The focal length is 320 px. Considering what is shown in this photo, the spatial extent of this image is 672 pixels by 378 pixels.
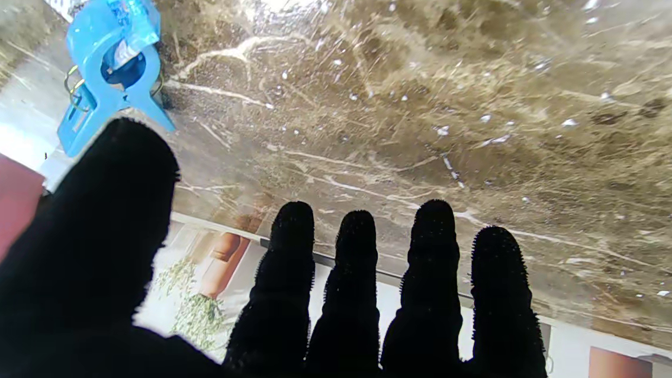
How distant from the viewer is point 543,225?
0.265 metres

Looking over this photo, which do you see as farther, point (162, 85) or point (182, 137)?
point (182, 137)

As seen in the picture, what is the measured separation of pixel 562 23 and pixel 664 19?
0.032 meters

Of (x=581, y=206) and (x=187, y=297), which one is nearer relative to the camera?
(x=581, y=206)

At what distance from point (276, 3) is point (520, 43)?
4.81 inches

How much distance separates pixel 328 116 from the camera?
24.1 centimetres

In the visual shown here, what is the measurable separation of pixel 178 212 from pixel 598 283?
759mm

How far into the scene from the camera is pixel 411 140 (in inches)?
9.12

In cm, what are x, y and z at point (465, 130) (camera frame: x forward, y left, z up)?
(20.6, -8.1, 3.6)

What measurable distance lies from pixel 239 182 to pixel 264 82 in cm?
22.5

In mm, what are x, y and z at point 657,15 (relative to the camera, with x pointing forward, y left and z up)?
(120, -117, 63)

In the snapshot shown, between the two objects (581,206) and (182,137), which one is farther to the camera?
(182,137)

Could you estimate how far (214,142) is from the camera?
350 millimetres

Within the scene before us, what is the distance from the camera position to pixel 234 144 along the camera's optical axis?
33.6cm

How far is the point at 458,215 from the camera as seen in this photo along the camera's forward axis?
11.79 inches

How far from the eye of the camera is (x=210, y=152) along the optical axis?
377 millimetres

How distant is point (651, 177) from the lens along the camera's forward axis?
18.2cm
